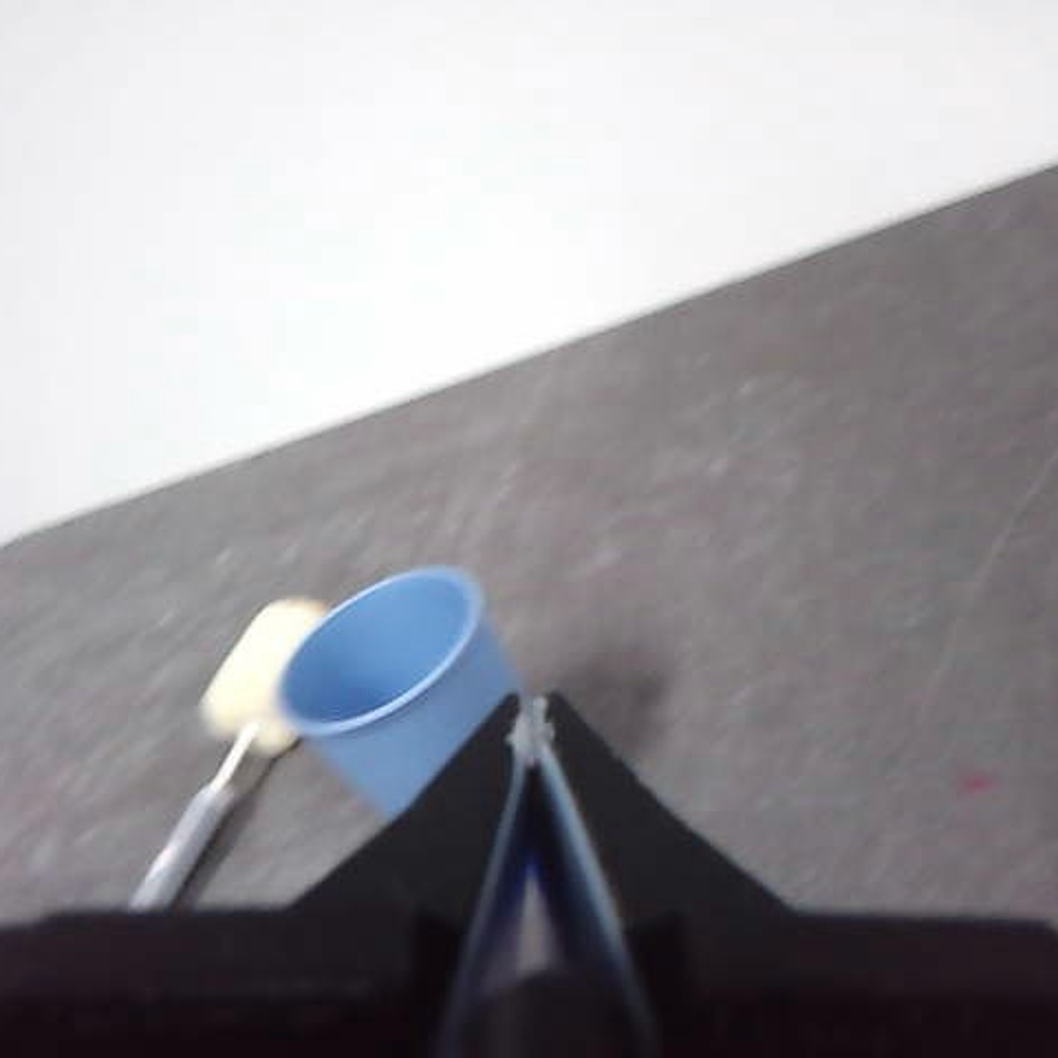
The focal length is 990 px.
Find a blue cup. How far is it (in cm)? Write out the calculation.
Position in the image: (430, 688)
Edge pixels: (322, 757), (479, 593)
Span in pixels = √((479 − 322)² + (757 − 593)²) = 227 px
True span ≈ 7.6 cm
Distance from the camera = focal length × true span ÷ span in pixels = 990 × 7.6 ÷ 227 = 33.1 cm
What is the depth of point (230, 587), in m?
0.717
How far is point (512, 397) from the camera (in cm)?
77.4
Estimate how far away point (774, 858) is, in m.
0.336
